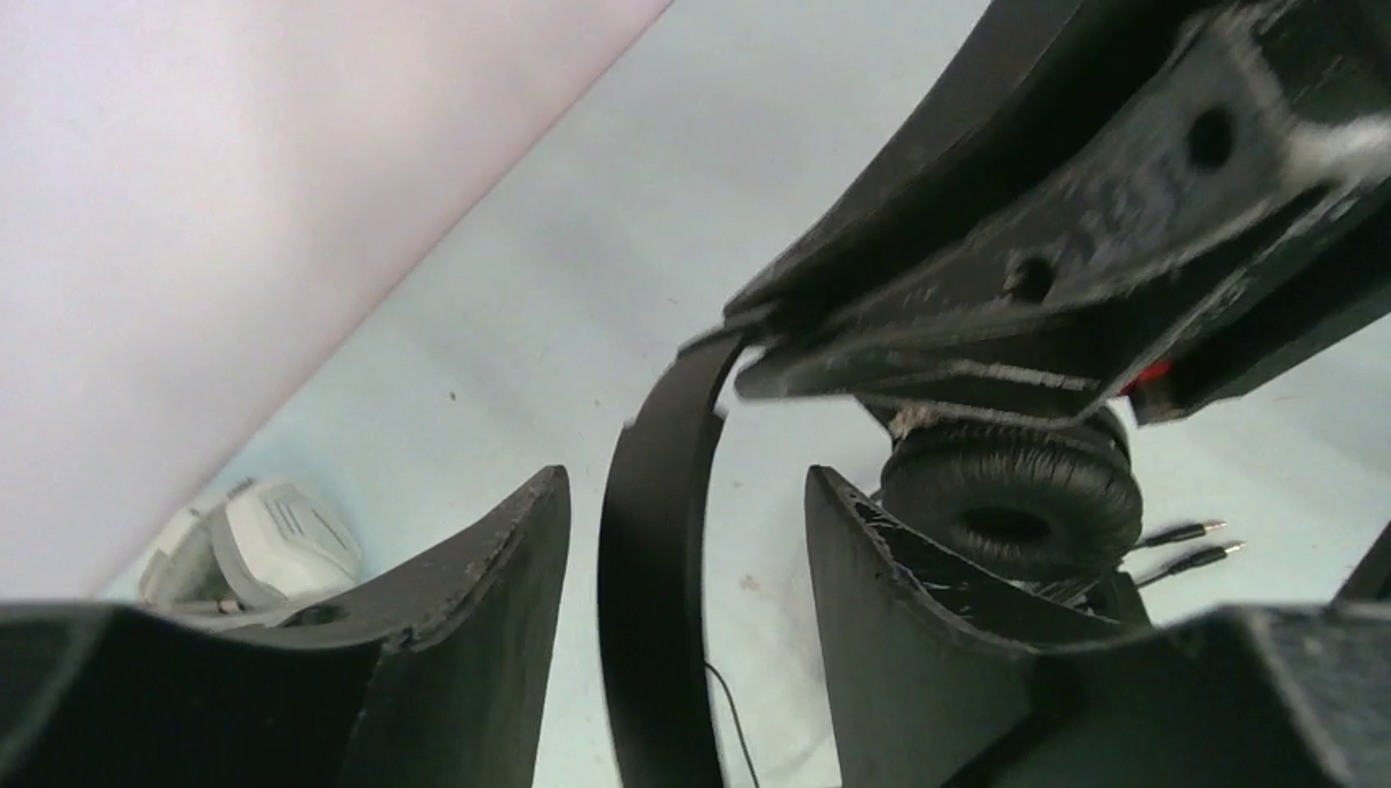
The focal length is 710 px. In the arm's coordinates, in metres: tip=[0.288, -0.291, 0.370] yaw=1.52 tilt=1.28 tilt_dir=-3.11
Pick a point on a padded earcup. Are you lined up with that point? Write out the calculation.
Padded earcup: pixel (1021, 496)
Going straight down, the gripper lands at: (689, 479)
Offset right in the image ≈ 0.074 m
Offset up in the image ≈ 0.003 m
Image right, in the arm's axes = (cos(yaw), sin(yaw)) = (cos(1.52), sin(1.52)) = (0.051, 0.999)
Image up, in the arm's axes = (-sin(yaw), cos(yaw)) = (-0.999, 0.051)
Move = offset right * image right + offset up * image up = 0.074 * (0.051, 0.999) + 0.003 * (-0.999, 0.051) = (0.001, 0.074) m
Target = tip + move = (0.288, -0.291) + (0.001, 0.074) = (0.289, -0.217) m
Distance to move = sqrt(0.001^2 + 0.074^2) = 0.074 m
Lined up (within 0.02 m)? 0.074 >= 0.02, so no
